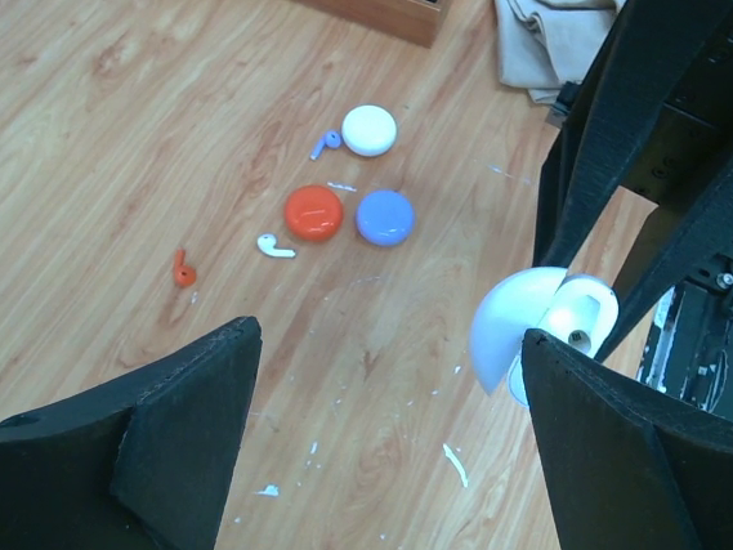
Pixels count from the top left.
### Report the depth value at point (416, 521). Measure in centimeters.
36.2 centimeters.

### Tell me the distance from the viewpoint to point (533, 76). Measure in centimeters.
48.6 centimeters.

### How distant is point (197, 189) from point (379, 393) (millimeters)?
233 millimeters.

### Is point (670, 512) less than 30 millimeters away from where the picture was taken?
No.

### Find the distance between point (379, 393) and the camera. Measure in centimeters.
39.1 centimeters.

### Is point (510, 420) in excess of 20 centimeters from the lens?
Yes.

